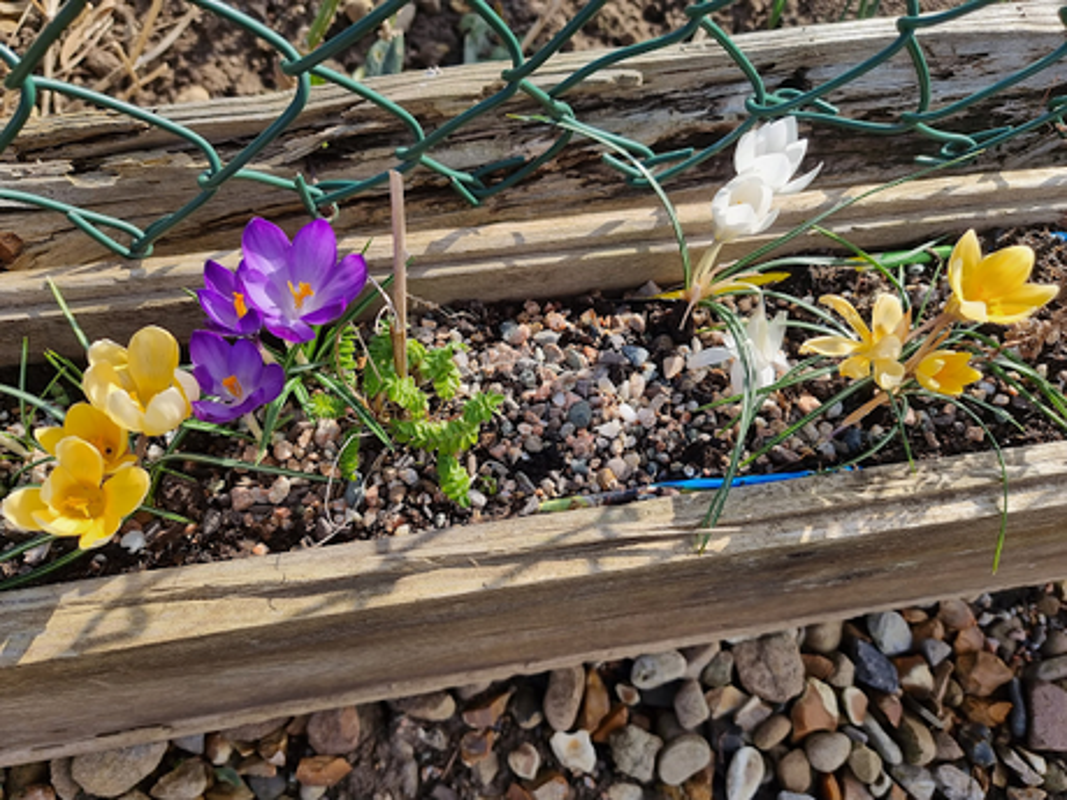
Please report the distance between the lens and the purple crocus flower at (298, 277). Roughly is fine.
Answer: 580 millimetres
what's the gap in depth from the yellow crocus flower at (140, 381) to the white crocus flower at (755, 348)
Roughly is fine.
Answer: 87 millimetres
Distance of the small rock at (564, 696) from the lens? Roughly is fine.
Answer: 753 millimetres
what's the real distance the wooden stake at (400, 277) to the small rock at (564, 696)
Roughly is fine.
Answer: 301 millimetres
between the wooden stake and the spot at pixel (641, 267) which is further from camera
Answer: the spot at pixel (641, 267)
